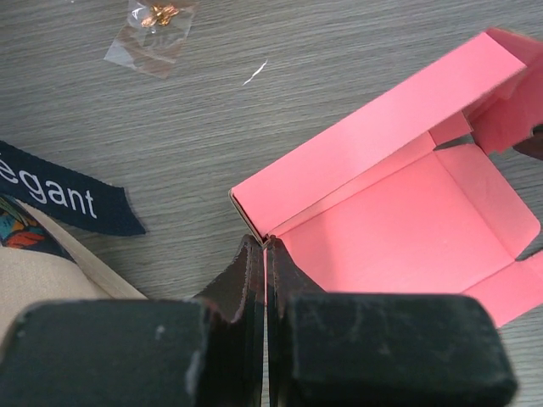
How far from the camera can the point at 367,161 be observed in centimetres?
12.9

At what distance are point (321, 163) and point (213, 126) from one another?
4.75 inches

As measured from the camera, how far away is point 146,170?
0.227m

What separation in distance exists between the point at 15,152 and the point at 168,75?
129 mm

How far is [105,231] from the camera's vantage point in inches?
7.15

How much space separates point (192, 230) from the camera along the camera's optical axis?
0.213m

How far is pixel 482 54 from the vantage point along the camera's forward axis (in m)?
0.131

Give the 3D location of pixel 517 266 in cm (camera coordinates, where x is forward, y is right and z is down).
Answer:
(18.4, 13.7, 3.4)

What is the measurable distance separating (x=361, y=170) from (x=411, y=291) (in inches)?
3.77

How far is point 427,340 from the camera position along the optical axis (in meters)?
0.032

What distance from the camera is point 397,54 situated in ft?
0.756

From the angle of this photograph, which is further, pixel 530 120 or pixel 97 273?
pixel 97 273

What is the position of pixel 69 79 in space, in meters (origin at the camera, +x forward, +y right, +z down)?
(0.253, -0.155, -0.097)

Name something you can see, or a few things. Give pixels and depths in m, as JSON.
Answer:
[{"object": "paper box", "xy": [399, 220], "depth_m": 0.198}]

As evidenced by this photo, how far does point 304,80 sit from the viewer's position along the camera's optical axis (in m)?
0.233

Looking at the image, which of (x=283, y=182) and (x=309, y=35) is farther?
(x=309, y=35)

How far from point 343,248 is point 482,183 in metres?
0.091

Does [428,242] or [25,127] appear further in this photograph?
[25,127]
